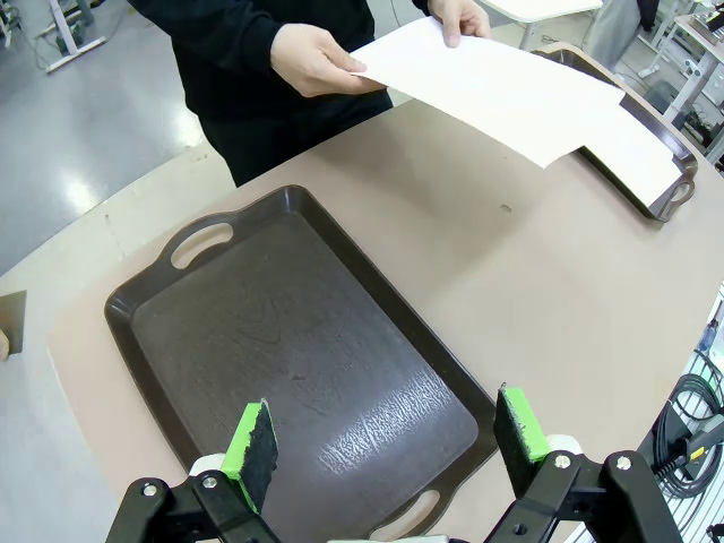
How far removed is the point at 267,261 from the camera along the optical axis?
0.471 metres

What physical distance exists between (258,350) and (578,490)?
0.388 m

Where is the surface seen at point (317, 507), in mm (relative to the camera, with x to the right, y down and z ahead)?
(-45, 233, 369)

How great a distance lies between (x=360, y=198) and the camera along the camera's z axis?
522mm

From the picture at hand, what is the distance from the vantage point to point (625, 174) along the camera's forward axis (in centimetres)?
57.9

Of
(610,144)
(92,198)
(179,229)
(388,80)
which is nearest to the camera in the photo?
(388,80)

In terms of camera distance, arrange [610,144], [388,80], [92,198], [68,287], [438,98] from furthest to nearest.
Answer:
[92,198] → [68,287] → [610,144] → [388,80] → [438,98]

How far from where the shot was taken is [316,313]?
17.72 inches

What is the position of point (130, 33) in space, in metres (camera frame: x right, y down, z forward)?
(-1.564, -1.655, 2.087)

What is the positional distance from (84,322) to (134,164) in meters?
1.475

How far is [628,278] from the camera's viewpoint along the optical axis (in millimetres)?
502

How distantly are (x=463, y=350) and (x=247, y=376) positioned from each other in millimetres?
242

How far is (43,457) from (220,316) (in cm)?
137.6

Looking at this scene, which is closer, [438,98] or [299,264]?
[438,98]

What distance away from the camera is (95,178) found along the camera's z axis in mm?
1575

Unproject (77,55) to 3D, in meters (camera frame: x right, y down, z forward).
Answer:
(-1.938, -1.513, 1.989)

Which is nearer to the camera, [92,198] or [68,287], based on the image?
[68,287]

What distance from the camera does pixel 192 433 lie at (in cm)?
38.8

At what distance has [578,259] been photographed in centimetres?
50.8

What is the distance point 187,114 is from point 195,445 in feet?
5.860

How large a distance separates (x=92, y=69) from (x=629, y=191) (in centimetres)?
278.7

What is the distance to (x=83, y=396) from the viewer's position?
0.398 metres

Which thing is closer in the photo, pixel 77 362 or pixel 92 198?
pixel 77 362
